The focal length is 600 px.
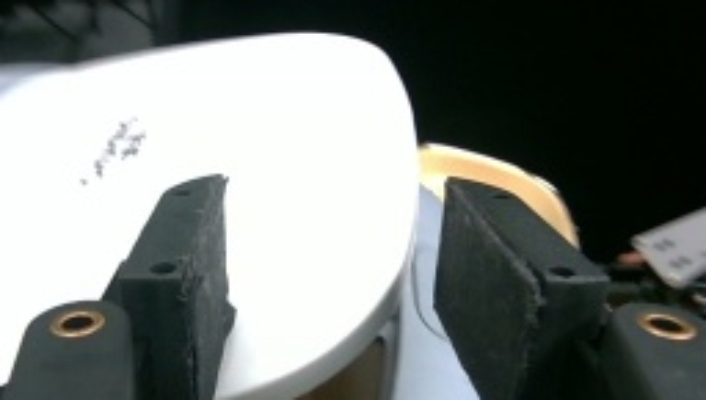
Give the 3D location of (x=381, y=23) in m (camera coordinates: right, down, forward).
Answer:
(0.054, -0.349, 1.234)

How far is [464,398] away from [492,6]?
1.017 m

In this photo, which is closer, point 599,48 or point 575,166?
point 599,48

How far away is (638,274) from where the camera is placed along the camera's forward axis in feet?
1.826

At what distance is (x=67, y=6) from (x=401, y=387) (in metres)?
2.657

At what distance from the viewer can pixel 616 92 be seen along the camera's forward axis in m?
0.967

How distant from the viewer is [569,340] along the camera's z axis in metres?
0.083

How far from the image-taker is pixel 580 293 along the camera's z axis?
81mm

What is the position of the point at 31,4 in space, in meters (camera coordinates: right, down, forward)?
(-1.257, -0.768, 2.284)

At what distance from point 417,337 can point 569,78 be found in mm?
941

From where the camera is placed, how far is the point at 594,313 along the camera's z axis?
0.082m

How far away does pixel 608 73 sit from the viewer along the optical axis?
3.176 feet

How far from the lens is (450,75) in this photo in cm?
115.8

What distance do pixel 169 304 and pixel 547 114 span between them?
1.046 meters

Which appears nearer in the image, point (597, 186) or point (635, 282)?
point (635, 282)

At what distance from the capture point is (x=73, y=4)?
2392mm

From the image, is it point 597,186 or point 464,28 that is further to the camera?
point 464,28
